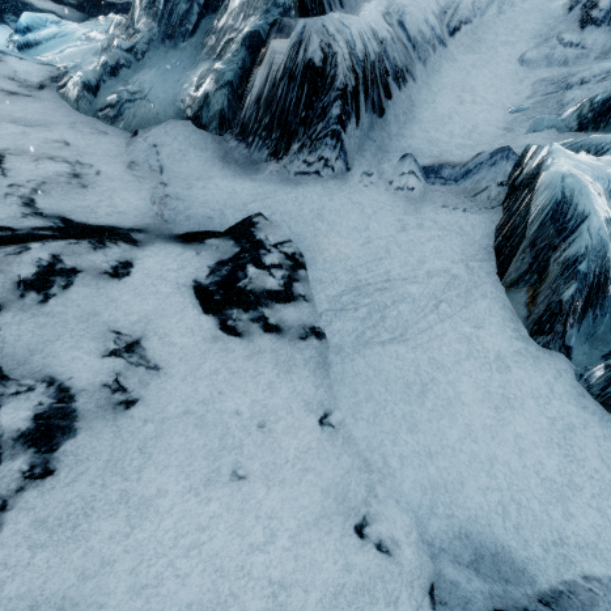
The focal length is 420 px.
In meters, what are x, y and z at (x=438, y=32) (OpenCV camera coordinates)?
(3.32, -6.72, 10.66)

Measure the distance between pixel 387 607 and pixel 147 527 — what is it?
2.14 metres

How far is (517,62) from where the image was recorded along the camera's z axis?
10.3 metres

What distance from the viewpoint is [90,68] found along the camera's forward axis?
12116mm

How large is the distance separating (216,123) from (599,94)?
764 cm

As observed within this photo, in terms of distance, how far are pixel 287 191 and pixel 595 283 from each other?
16.9ft

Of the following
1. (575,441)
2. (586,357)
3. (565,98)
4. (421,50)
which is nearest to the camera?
(575,441)

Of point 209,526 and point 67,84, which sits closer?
point 209,526

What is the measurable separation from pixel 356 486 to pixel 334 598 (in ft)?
3.45

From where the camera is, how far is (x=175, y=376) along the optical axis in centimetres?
471

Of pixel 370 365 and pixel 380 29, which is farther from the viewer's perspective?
pixel 380 29

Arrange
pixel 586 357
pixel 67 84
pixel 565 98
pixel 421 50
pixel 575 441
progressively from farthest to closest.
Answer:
pixel 67 84 > pixel 421 50 > pixel 565 98 > pixel 586 357 > pixel 575 441

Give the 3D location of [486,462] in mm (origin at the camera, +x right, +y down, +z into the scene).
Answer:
(1955, 1704, 4369)

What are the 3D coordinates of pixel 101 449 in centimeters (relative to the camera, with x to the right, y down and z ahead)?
(-188, 134, 387)

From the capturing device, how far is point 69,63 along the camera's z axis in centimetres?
1236

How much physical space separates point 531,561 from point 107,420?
4.21 meters

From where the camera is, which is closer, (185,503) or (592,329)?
(185,503)

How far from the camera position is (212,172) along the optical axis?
8.97 metres

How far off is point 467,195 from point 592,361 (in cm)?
372

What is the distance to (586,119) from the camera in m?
7.86

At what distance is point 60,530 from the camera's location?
3287mm

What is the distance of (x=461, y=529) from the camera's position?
12.8ft

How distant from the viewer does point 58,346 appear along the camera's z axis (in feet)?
14.7
